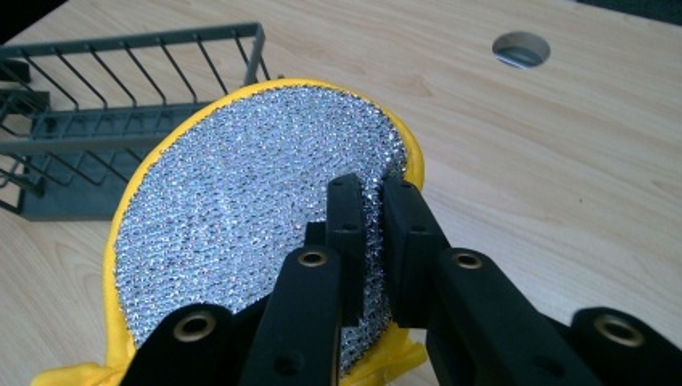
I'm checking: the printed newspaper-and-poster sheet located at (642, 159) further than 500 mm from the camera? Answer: Printed newspaper-and-poster sheet not visible.
